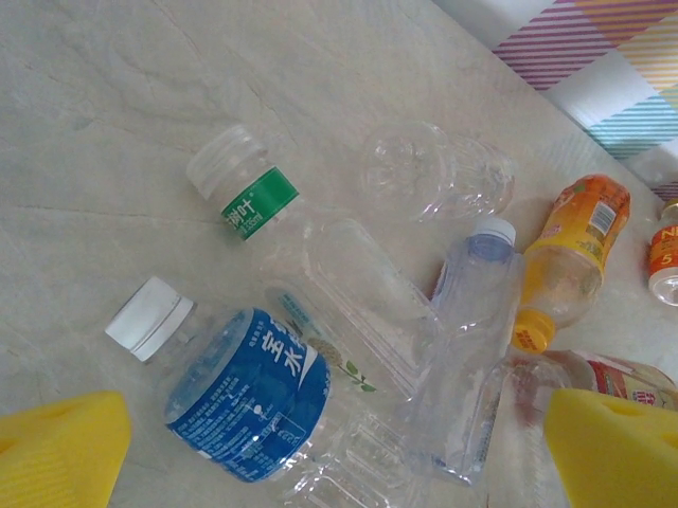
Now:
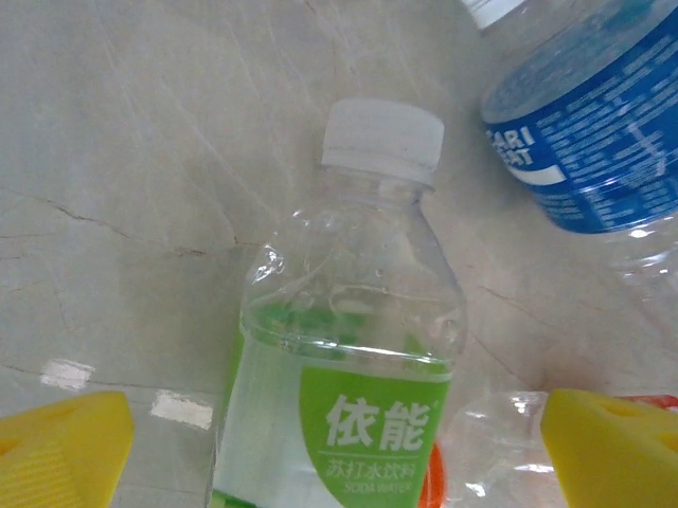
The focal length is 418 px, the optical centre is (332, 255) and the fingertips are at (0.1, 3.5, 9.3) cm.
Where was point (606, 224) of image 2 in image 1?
[250, 479]
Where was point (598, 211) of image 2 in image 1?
[240, 472]
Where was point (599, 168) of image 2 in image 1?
[224, 450]
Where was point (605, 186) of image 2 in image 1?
[235, 459]
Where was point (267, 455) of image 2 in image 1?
out of view
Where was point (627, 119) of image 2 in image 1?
[224, 423]
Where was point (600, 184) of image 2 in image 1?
[231, 458]
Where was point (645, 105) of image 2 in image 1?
[231, 414]
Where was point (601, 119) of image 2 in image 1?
[209, 425]
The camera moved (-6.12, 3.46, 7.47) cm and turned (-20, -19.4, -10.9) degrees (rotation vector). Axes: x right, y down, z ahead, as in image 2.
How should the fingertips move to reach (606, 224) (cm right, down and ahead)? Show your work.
In image 1: (250, 479)
Lens distortion: small
With the camera's turn undone = (250, 479) rotated by (20, 19.4, 10.9) degrees = (372, 309)
Shift in x = 372 - 606 = -234 px
Pixels from centre = 372 - 332 = 40 px
Depth = (focal length * move right - pixels from centre * move ahead) / shift = (418 * (-6.12) - 40 * 7.47) / (-234) = (-2558.16 - 298.8) / (-234) = -2856.96 / (-234) = 12.2 cm
Right of the camera = (x - centre x) * depth / focal length = (606 - 332) * 12.2 / 418 = 8.0 cm
Down from the camera = (y - centre y) * depth / focal length = (224 - 255) * 12.2 / 418 = -0.9 cm
From the fingertips = (right, down, depth) - fingertips = (8.0, -0.9, 12.2) - (0.1, 3.5, 9.3) = (7.9, -4.4, 2.9) cm
Is that point where the fingertips would close? no
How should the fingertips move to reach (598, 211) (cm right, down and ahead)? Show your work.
In image 1: (240, 472)
Lens distortion: small
With the camera's turn undone = (240, 472) rotated by (20, 19.4, 10.9) degrees = (364, 301)
Shift in x = 364 - 598 = -234 px
Pixels from centre = 364 - 332 = 32 px
Depth = (focal length * move right - pixels from centre * move ahead) / shift = (418 * (-6.12) - 32 * 7.47) / (-234) = (-2558.16 - 239.04) / (-234) = -2797.2 / (-234) = 12.0 cm
Right of the camera = (x - centre x) * depth / focal length = (598 - 332) * 12.0 / 418 = 7.6 cm
Down from the camera = (y - centre y) * depth / focal length = (211 - 255) * 12.0 / 418 = -1.3 cm
From the fingertips = (right, down, depth) - fingertips = (7.6, -1.3, 12.0) - (0.1, 3.5, 9.3) = (7.5, -4.8, 2.7) cm
Is that point where the fingertips would close? no
